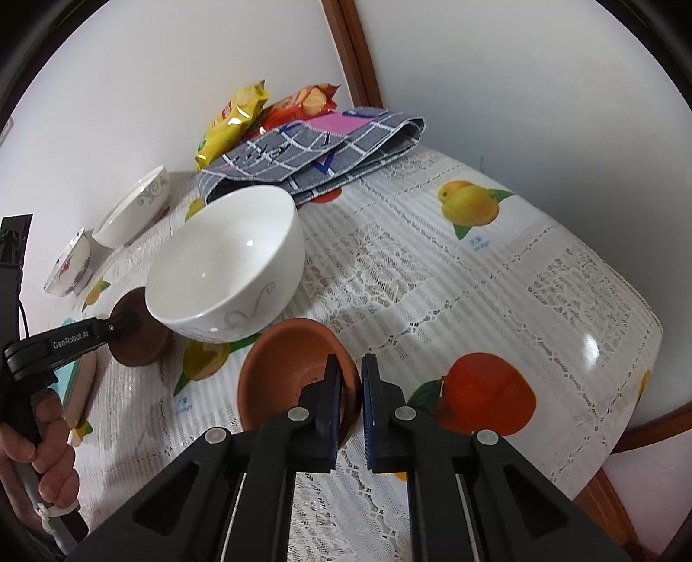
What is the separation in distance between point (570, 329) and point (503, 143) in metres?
0.31

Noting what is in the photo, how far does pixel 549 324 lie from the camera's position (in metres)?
0.13

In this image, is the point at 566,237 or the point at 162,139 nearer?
the point at 566,237

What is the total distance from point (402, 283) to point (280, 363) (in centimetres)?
9.2

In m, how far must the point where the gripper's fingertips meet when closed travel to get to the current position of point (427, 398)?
0.04

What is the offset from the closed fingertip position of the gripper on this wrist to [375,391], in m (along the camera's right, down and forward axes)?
(0.007, -0.002, -0.039)

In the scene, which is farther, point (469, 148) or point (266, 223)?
point (469, 148)

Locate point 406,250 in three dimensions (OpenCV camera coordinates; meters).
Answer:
(0.040, -0.033, 0.190)

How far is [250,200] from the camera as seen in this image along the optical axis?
18.6 centimetres

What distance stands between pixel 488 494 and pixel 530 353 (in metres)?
0.10

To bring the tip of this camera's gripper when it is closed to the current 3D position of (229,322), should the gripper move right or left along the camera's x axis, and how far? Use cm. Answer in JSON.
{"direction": "left", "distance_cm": 6.6}

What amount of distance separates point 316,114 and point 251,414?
40.2 centimetres

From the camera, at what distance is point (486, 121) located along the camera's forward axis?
297 mm

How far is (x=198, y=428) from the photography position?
0.14 meters

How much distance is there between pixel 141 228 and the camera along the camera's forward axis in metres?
0.34

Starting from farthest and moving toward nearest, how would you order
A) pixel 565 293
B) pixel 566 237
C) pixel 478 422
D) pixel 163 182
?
pixel 163 182, pixel 566 237, pixel 565 293, pixel 478 422

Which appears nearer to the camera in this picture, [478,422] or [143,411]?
[478,422]

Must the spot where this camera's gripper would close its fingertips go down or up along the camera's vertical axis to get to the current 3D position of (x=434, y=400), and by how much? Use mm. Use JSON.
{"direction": "down", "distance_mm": 18}

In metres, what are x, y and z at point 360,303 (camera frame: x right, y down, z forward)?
(0.005, 0.006, 0.171)

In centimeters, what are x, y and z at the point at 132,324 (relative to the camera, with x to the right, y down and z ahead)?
(-18.7, 2.6, 16.9)

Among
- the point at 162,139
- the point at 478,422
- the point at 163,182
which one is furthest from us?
the point at 162,139

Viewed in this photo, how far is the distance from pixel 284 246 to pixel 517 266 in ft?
0.49

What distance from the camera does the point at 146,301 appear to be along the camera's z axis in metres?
0.13

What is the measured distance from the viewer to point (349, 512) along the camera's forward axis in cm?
9.9

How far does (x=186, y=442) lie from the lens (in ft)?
0.44

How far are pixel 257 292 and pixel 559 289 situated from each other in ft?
0.61

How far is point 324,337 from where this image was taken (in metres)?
0.12
